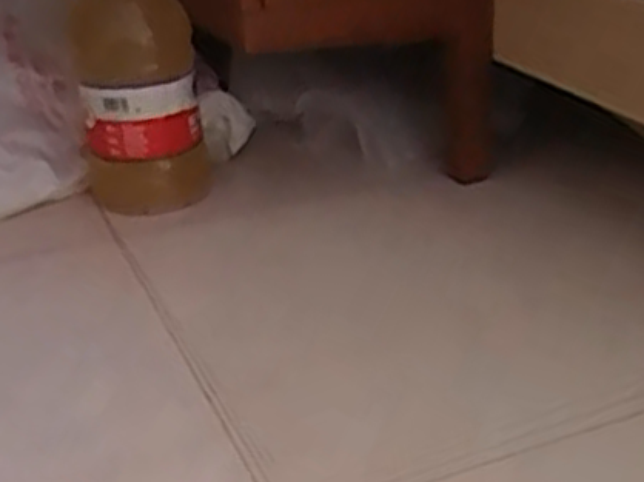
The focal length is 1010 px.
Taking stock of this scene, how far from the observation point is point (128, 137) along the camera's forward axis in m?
1.254

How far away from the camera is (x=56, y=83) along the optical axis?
142.3 cm

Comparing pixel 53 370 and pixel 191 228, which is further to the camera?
pixel 191 228

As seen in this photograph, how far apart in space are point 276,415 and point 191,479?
10.0 centimetres

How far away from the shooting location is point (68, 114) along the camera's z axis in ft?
4.582

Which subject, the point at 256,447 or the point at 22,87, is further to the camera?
the point at 22,87

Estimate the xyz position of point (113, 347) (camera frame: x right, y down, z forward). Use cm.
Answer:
(-21.1, 10.8, 103.3)

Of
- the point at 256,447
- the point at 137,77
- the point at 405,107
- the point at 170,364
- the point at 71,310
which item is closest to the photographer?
the point at 256,447

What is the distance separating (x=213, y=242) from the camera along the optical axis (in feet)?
4.492

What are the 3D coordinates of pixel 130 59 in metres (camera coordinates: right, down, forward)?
(-0.231, -0.219, 1.234)

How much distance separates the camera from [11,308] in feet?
3.764

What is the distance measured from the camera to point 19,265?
47.68 inches

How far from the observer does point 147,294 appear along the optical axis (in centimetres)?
111.1

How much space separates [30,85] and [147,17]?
273 mm

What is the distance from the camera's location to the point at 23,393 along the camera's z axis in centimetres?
99.6

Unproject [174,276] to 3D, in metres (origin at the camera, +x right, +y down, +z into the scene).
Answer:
(-0.166, 0.040, 1.150)

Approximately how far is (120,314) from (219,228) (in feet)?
1.096

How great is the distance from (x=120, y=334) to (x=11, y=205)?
35.3 centimetres

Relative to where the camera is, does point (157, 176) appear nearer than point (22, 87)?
Yes

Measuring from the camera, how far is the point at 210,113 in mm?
1418

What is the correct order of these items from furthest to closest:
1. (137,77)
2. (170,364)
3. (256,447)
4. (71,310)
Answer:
(137,77) → (71,310) → (170,364) → (256,447)

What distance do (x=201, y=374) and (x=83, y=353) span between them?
14.1cm

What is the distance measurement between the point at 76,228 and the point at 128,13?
0.887 ft
